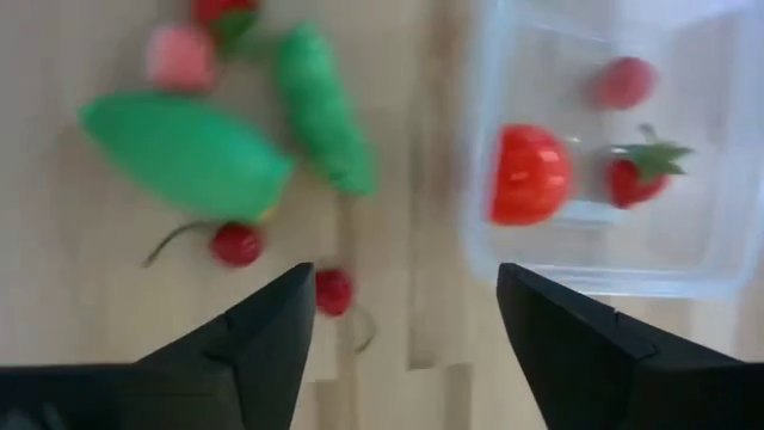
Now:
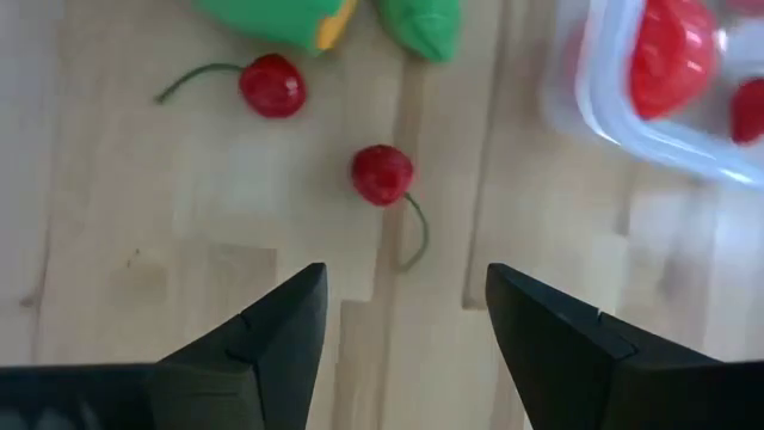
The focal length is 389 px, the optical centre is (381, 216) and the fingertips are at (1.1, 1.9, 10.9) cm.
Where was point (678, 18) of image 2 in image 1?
[535, 151]
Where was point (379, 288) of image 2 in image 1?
[342, 368]
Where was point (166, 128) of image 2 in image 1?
[153, 284]
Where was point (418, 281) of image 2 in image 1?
[372, 356]
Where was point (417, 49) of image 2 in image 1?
[345, 191]
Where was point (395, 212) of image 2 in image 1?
[347, 318]
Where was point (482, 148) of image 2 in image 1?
[409, 250]
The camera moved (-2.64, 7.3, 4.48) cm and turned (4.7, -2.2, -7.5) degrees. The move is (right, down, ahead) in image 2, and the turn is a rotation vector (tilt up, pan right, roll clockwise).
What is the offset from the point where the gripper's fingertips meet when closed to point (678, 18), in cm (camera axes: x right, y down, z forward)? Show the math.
Same point in image 1: (535, 151)
Lens distortion: small
With the camera's turn undone = (535, 151) rotated by (-4.7, 2.2, 7.5) degrees = (556, 204)
Parallax in y = 204 − 18 = 186 px
Pixels from centre = 204 − 216 = -12 px
Depth = (focal length × move down − pixels from centre × move ahead) ÷ parallax = (389 × 7.3 − (-12) × 4.48) ÷ 186 = (2839.7 − (-53.76)) ÷ 186 = 2893.46 ÷ 186 = 15.6 cm
Right of the camera ≈ 12.1 cm
Down from the camera ≈ -8.1 cm
From the fingertips = (right, down, depth) − fingertips = (12.1, -8.1, 15.6) − (1.1, 1.9, 10.9) = (11.0, -10.0, 4.7) cm
Between the fingers? no
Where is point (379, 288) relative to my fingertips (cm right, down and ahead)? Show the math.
Same point in image 1: (342, 368)
Lens distortion: small
With the camera's turn undone = (342, 368) rotated by (-4.7, 2.2, 7.5) degrees = (334, 400)
Parallax in y = 400 − 288 = 112 px
Pixels from centre = 400 − 216 = 184 px
Depth = (focal length × move down − pixels from centre × move ahead) ÷ parallax = (389 × 7.3 − 184 × 4.48) ÷ 112 = (2839.7 − 824.32) ÷ 112 = 2015.38 ÷ 112 = 18.0 cm
Right of the camera = (x − centre x) × depth ÷ focal length = (379 − 381) × 18.0 ÷ 389 = -0.1 cm
Down from the camera = (y − centre y) × depth ÷ focal length = (288 − 216) × 18.0 ÷ 389 = 3.3 cm
From the fingertips = (right, down, depth) − fingertips = (-0.1, 3.3, 18.0) − (1.1, 1.9, 10.9) = (-1.2, 1.4, 7.1) cm
Between the fingers? no
